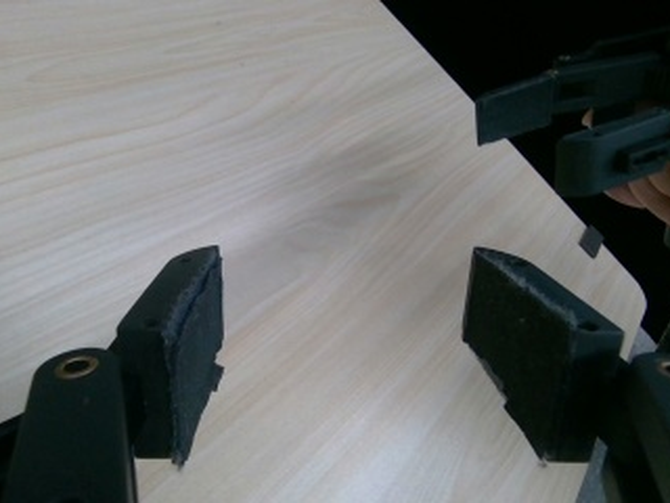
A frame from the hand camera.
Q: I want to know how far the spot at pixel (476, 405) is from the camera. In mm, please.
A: 307
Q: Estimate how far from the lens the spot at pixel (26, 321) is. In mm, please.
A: 200
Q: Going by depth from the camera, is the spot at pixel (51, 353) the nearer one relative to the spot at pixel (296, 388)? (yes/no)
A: yes
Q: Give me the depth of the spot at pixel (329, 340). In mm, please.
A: 276
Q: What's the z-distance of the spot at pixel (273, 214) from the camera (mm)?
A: 301
